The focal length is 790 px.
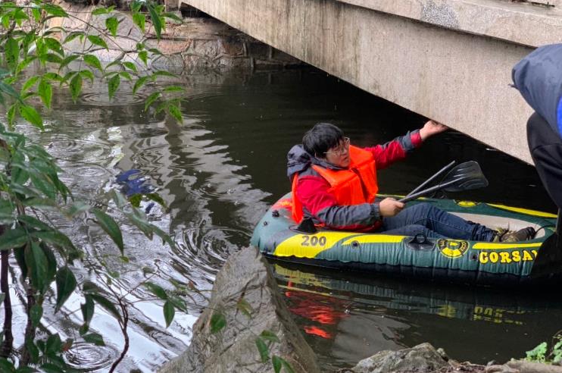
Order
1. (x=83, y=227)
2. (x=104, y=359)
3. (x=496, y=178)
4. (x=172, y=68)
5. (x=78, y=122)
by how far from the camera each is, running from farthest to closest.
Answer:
(x=172, y=68) > (x=78, y=122) > (x=496, y=178) > (x=83, y=227) > (x=104, y=359)

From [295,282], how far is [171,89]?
10.6 feet

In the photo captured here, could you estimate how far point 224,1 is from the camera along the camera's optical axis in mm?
11483

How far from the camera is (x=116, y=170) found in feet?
25.9

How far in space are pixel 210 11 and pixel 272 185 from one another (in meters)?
5.63

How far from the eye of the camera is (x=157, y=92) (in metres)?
2.53

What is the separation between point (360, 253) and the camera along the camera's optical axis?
18.2 ft

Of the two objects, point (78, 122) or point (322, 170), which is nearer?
point (322, 170)

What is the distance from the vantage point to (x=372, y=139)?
935cm

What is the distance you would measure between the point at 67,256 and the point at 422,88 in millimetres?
4602

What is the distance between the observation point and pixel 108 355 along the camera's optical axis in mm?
4316

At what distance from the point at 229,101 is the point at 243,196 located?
14.4 ft

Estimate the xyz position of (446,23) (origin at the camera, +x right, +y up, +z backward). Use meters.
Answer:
(1.18, 1.16, -5.60)

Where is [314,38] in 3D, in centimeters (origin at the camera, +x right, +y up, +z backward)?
(34, 151, -804)

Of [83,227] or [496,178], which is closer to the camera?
[83,227]

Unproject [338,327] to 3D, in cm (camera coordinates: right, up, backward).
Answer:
(35, -86, -479)

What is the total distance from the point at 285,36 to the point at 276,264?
3720 millimetres

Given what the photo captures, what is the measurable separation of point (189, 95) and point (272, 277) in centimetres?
849

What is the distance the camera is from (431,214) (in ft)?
19.1

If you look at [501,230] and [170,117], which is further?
[170,117]

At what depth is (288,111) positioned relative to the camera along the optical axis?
10726 mm

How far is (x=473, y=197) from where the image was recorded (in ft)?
24.1

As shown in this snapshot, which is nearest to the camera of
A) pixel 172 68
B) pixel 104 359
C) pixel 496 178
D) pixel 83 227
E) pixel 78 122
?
pixel 104 359
